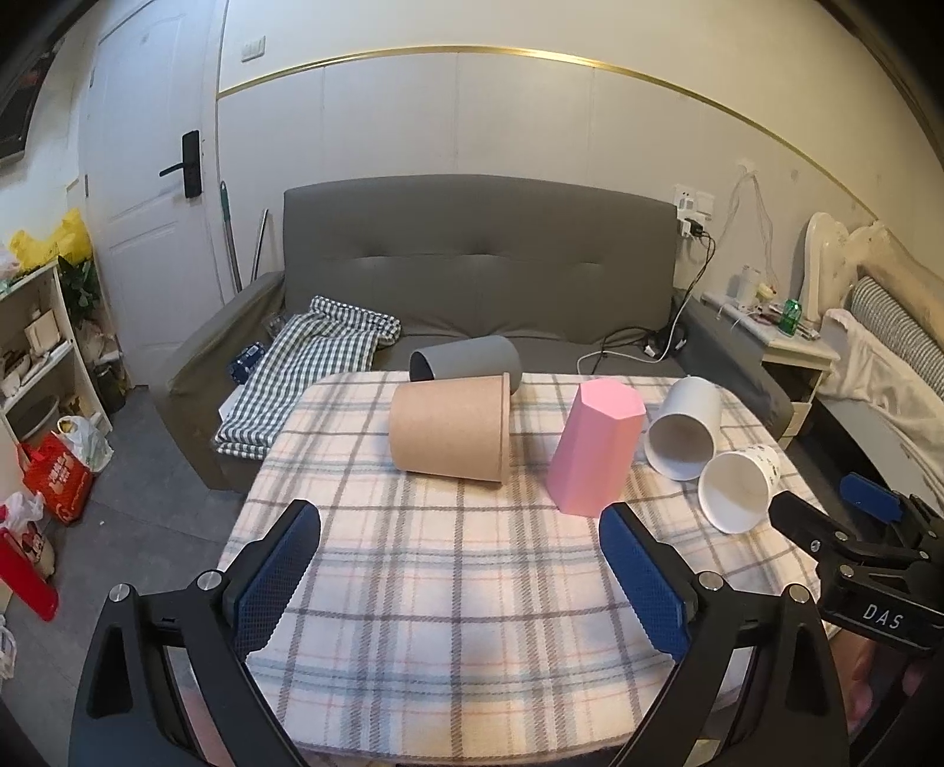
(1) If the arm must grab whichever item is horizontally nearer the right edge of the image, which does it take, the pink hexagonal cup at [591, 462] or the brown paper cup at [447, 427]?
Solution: the pink hexagonal cup
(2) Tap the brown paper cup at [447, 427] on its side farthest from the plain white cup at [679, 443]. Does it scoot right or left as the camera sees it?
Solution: right
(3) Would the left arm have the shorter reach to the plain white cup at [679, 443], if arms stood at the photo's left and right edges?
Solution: no
